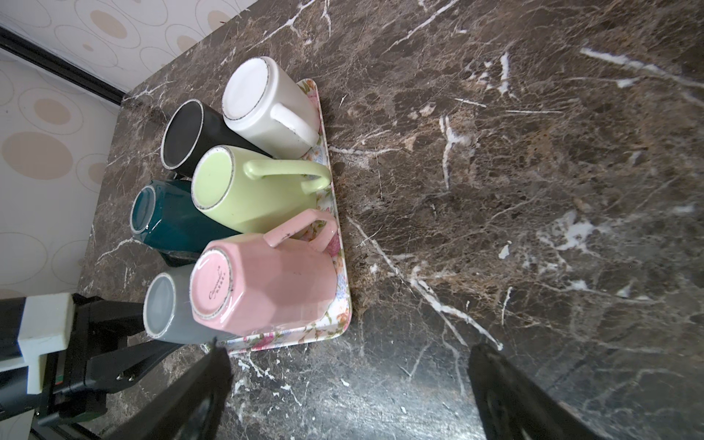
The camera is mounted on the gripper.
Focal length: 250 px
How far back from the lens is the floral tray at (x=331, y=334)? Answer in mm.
The floral tray at (x=331, y=334) sits about 233 mm away.

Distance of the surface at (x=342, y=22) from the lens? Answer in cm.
Depth: 33.7 cm.

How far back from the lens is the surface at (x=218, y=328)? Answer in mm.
About 170 mm.

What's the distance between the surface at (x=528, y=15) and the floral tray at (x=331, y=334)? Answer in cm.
roughly 33.0 cm

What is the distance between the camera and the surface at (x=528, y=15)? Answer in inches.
Close to 8.9 in.

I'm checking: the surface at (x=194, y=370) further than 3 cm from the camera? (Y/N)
Y

